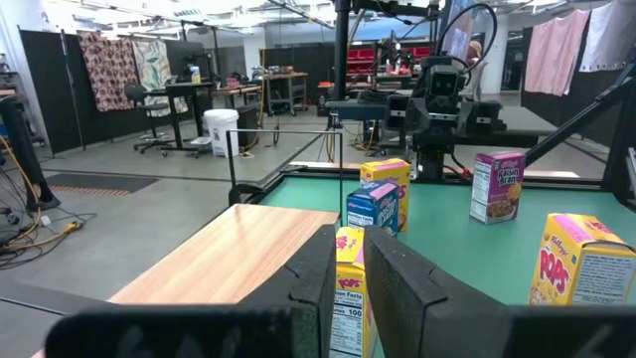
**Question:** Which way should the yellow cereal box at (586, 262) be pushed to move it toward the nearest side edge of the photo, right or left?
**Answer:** right

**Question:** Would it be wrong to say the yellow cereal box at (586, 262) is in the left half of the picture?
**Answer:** yes

